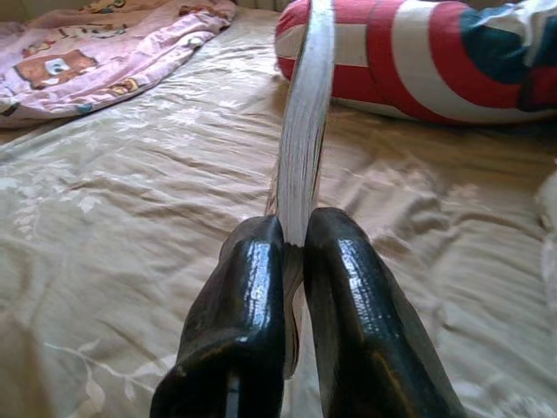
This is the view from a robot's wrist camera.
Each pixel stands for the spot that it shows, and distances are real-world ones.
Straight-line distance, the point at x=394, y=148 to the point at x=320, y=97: 0.56 m.
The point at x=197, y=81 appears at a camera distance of 0.88 m.
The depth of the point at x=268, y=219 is 0.08 m.
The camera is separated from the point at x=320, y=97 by 0.10 m.
